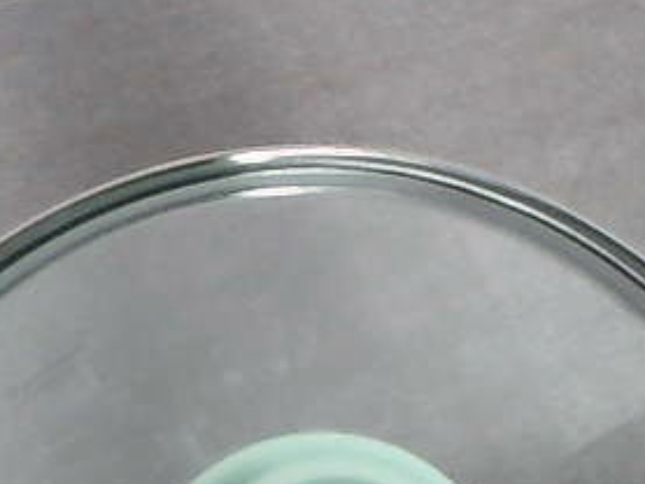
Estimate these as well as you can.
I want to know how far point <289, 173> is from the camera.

Looking through the camera, point <289, 173> is about 174 mm away.

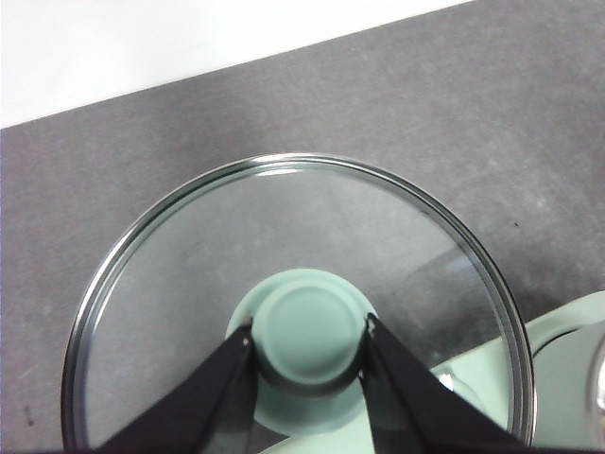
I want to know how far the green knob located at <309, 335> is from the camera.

Looking through the camera, the green knob located at <309, 335> is about 107 mm away.

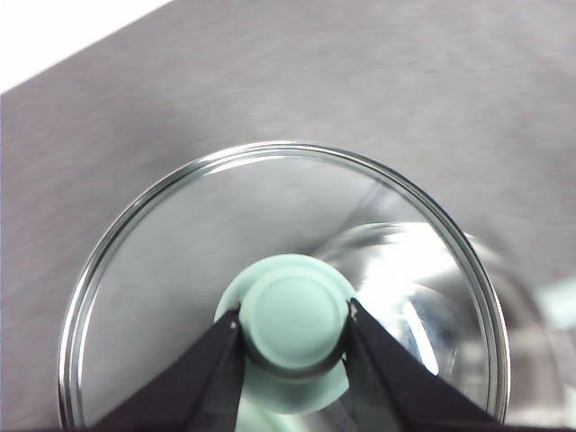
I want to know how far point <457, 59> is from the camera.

Looking through the camera, point <457, 59> is about 495 mm away.

